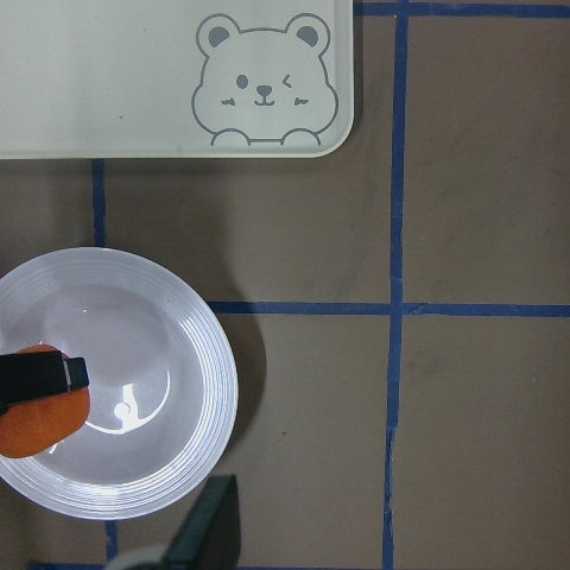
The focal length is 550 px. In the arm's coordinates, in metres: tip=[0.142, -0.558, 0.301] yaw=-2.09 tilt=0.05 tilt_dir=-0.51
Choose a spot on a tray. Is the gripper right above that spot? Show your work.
Tray: pixel (89, 77)
Where the gripper would land: (378, 332)
Offset right in the picture ≈ -0.226 m
Offset up in the picture ≈ 0.210 m
Picture right, in the arm's axes = (cos(yaw), sin(yaw)) = (cos(-2.09), sin(-2.09)) = (-0.496, -0.868)
Picture up, in the arm's axes = (-sin(yaw), cos(yaw)) = (0.868, -0.496)
Move = offset right × picture right + offset up × picture up = -0.226 × (-0.496, -0.868) + 0.210 × (0.868, -0.496) = (0.294, 0.092) m
Target = tip + move = (0.142, -0.558) + (0.294, 0.092) = (0.436, -0.466) m
Length of the move = √(0.294² + 0.092²) = 0.308 m
Lined up (within 0.02 m)? 0.308 ≥ 0.02, so no
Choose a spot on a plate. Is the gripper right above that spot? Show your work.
Plate: pixel (111, 308)
Where the gripper would land: (378, 332)
Offset right in the picture ≈ -0.218 m
Offset up in the picture ≈ 0.026 m
Picture right, in the arm's axes = (cos(yaw), sin(yaw)) = (cos(-2.09), sin(-2.09)) = (-0.496, -0.868)
Picture up, in the arm's axes = (-sin(yaw), cos(yaw)) = (0.868, -0.496)
Move = offset right × picture right + offset up × picture up = -0.218 × (-0.496, -0.868) + 0.026 × (0.868, -0.496) = (0.131, 0.176) m
Target = tip + move = (0.142, -0.558) + (0.131, 0.176) = (0.273, -0.382) m
Length of the move = √(0.131² + 0.176²) = 0.219 m
Lined up (within 0.02 m)? 0.219 ≥ 0.02, so no
